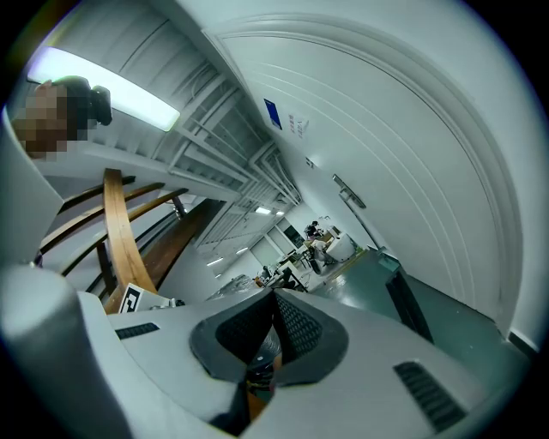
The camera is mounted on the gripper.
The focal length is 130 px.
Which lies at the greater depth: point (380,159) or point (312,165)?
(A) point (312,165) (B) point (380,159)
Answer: (A) point (312,165)
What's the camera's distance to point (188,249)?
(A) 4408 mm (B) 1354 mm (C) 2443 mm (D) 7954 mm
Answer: (C) 2443 mm
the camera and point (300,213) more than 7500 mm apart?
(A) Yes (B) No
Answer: (B) No
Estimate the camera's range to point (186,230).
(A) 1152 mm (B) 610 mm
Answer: (A) 1152 mm
